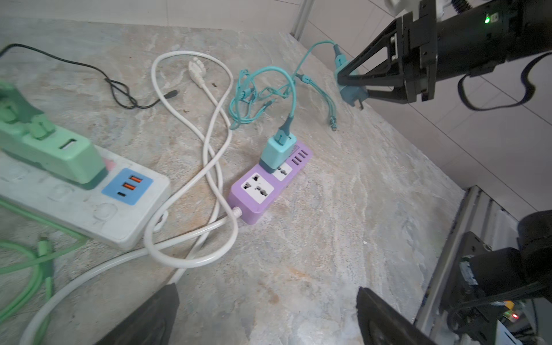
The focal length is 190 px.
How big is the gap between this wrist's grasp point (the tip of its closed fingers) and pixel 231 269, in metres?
0.14

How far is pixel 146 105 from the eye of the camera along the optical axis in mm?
308

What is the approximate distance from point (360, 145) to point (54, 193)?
500 millimetres

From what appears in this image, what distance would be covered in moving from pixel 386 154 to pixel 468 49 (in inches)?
11.31

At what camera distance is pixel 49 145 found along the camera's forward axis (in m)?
0.15

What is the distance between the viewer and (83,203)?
0.591 ft

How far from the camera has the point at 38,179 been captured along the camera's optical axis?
0.587 ft

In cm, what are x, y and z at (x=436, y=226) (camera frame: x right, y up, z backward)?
(33.3, -8.0, -37.7)

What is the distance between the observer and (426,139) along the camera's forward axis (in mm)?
562

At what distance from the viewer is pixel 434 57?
0.19 m

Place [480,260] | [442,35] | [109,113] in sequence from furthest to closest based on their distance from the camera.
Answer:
1. [480,260]
2. [109,113]
3. [442,35]

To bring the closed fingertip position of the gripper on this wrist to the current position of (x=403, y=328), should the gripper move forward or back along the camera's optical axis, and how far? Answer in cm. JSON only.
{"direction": "back", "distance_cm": 2.9}

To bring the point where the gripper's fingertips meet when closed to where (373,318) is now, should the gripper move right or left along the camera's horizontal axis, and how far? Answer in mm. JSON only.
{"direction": "right", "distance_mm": 44}

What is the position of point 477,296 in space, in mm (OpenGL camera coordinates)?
(322, -161, -293)

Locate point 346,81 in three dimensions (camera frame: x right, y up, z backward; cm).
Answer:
(10.8, 12.9, -26.1)

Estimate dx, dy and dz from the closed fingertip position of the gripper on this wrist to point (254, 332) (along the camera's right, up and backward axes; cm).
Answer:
(-1.1, -9.0, -10.1)

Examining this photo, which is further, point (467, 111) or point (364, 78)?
point (467, 111)

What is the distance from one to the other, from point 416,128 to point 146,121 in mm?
692

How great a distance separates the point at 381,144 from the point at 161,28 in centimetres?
58.5

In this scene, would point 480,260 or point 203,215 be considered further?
point 480,260

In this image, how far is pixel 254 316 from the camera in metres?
0.20

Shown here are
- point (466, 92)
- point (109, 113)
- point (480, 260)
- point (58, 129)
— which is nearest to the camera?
point (58, 129)

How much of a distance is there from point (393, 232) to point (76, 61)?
0.59 meters

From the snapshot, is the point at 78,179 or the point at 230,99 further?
the point at 230,99

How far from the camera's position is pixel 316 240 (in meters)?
0.28

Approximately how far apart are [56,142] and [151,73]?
221mm

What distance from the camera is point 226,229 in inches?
9.58
